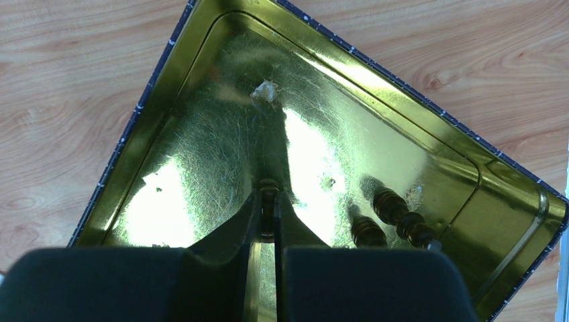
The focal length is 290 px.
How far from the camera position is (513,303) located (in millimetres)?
201

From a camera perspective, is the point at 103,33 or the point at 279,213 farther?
the point at 103,33

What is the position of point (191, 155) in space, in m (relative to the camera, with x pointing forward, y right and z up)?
(0.147, -0.046, 0.002)

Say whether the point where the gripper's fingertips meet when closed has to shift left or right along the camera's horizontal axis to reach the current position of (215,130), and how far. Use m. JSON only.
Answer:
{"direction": "left", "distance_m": 0.027}

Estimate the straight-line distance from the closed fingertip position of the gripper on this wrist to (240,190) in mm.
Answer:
18

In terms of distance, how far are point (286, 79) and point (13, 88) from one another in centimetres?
12.8

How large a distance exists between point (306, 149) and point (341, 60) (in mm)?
47

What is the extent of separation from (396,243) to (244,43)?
0.141 m

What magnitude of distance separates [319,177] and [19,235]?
0.163 meters

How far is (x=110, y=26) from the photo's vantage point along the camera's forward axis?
0.431ft

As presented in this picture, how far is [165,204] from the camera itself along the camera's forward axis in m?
0.153

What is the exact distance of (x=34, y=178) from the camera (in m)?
0.145

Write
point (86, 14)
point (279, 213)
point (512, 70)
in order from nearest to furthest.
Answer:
point (279, 213) → point (86, 14) → point (512, 70)

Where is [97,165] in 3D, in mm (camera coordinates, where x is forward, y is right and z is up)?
(147, -94, -3)

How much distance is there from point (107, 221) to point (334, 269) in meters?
0.149

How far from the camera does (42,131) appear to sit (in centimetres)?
14.0

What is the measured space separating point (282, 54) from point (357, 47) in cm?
3.9

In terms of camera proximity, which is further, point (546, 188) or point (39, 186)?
point (39, 186)

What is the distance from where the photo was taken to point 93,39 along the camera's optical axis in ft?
0.433

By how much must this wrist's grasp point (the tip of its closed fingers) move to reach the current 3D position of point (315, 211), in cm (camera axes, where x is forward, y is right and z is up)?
(1.5, 2.5, -1.0)

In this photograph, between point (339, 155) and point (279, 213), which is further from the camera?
point (339, 155)

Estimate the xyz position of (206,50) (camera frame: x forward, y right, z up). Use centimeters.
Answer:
(13.4, -3.5, 5.1)

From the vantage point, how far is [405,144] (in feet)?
0.519

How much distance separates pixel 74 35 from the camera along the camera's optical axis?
131 millimetres

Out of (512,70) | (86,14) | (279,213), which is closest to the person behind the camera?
(279,213)

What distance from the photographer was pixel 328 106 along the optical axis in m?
0.148

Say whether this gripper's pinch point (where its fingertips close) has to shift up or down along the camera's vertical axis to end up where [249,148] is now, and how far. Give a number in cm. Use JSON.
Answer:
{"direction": "up", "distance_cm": 2.5}
